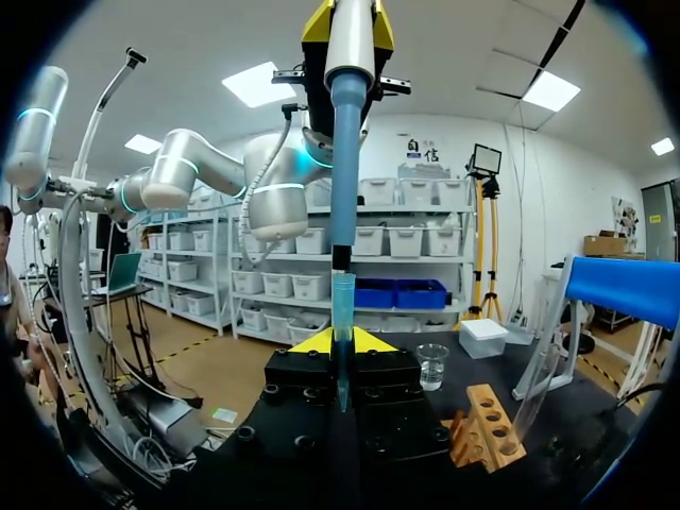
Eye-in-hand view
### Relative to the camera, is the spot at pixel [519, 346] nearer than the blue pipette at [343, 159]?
no

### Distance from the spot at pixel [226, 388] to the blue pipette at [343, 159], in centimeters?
about 179.2 centimeters

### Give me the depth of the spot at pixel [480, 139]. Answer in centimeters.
about 209.0 centimeters

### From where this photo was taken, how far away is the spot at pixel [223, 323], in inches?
about 88.0 inches

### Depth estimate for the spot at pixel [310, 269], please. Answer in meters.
about 2.429 meters

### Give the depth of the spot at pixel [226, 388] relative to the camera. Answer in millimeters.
about 1241 millimeters

